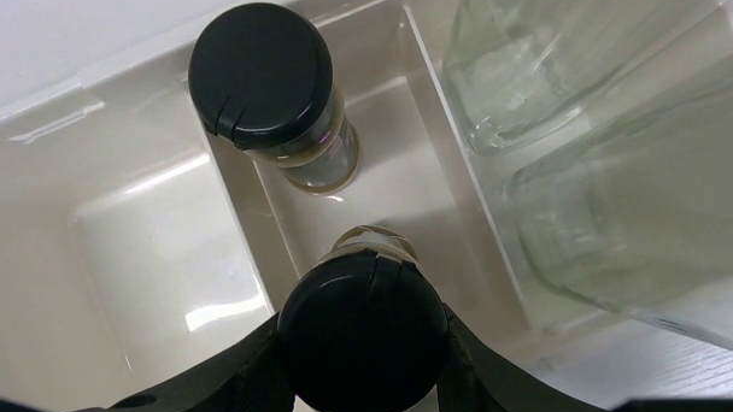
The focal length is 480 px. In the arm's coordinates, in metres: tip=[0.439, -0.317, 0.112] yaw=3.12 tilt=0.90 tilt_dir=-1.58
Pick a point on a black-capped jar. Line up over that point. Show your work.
Black-capped jar: at (263, 93)
Where the gripper would land: (366, 310)
Offset right in the image ≈ -0.027 m
Offset up in the image ≈ 0.061 m
Image right, in the arm's axes = (cos(yaw), sin(yaw)) = (cos(3.12), sin(3.12)) = (-1.000, 0.022)
Image up, in the arm's axes = (-sin(yaw), cos(yaw)) = (-0.022, -1.000)
Move = offset right × image right + offset up × image up = -0.027 × (-1.000, 0.022) + 0.061 × (-0.022, -1.000) = (0.026, -0.062) m
Target = tip + move = (0.439, -0.317) + (0.026, -0.062) = (0.465, -0.379) m
Length of the move = √(0.026² + (-0.062)²) = 0.067 m
Lined up before the move (within 0.02 m)? 0.067 ≥ 0.02, so no
